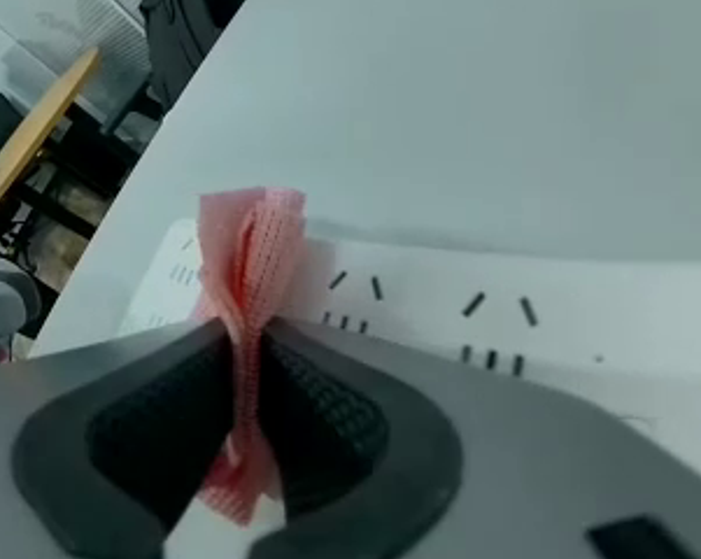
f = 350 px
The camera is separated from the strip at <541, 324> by 3.7 inches.
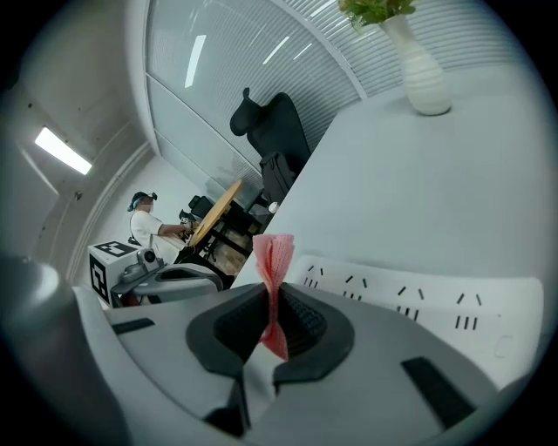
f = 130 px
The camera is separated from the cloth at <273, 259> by 3.8 inches.
